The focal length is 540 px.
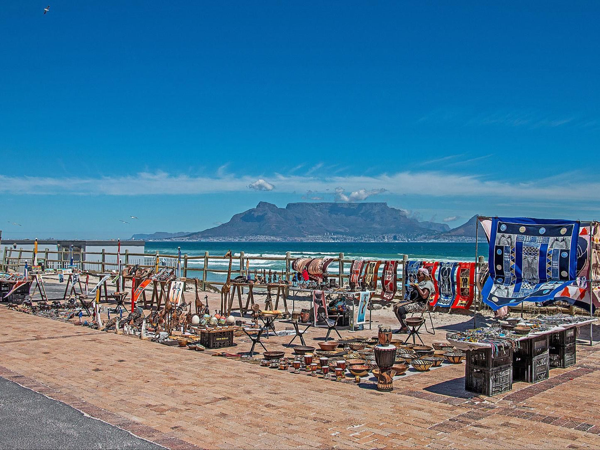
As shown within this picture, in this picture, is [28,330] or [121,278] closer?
[28,330]

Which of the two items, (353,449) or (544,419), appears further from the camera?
(544,419)

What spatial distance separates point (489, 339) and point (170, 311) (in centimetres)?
685

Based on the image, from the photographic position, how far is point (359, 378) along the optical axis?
6.83 m

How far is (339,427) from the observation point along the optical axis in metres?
4.89

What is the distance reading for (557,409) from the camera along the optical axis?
554cm

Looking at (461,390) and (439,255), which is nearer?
(461,390)

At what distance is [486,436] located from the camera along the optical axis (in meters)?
4.68

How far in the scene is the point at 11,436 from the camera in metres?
4.61

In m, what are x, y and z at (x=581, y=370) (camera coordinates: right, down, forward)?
(3.88, 2.01, 7.40)

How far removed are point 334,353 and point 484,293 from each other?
3.69 metres

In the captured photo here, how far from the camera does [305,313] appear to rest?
11680mm

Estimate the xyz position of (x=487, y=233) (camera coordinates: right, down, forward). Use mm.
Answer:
(3762, 171, 10773)

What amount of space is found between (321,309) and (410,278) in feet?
12.0

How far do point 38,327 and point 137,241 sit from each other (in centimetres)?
2877

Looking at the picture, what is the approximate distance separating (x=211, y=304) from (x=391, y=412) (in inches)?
423

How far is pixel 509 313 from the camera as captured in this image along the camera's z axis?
12.9m

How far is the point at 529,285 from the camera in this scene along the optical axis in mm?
10062

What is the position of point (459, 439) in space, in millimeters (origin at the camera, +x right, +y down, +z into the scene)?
(1359, 1833, 4594)

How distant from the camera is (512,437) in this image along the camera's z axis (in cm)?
464

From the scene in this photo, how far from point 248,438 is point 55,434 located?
65.7 inches

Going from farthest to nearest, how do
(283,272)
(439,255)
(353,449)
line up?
(439,255), (283,272), (353,449)

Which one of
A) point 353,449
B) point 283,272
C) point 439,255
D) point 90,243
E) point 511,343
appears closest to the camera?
point 353,449
